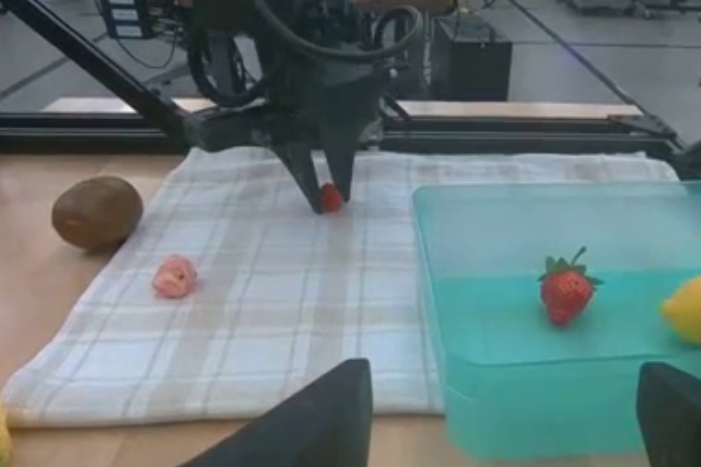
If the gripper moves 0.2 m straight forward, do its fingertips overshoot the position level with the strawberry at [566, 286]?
No
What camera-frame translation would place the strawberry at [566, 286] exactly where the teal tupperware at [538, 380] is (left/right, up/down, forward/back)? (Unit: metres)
left: 0.037, down: 0.044 and back: 0.119
